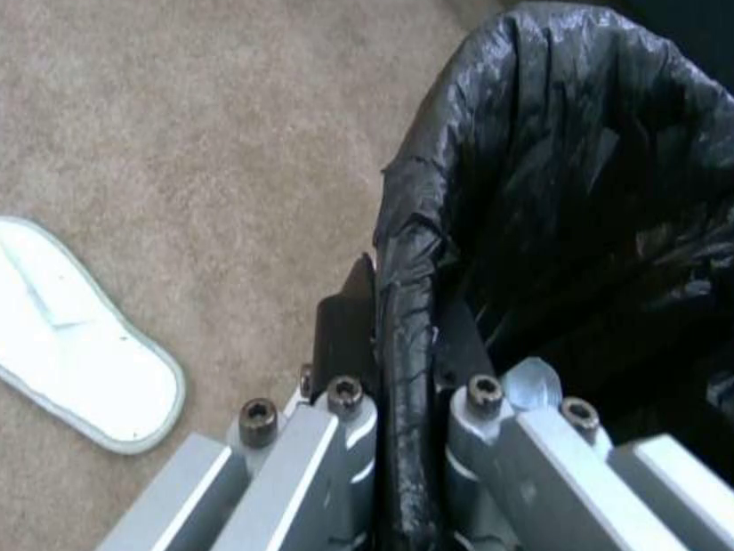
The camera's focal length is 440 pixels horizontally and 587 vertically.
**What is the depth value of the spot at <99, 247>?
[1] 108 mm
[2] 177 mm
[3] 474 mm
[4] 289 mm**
3

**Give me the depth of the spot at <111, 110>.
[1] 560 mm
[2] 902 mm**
1

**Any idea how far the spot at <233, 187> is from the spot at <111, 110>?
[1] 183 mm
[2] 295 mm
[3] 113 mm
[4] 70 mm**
1

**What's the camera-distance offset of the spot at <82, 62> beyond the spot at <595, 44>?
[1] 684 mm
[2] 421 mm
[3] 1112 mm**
2

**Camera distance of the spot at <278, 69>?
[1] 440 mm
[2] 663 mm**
2

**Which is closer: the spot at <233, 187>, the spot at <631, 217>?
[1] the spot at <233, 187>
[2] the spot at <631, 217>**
2

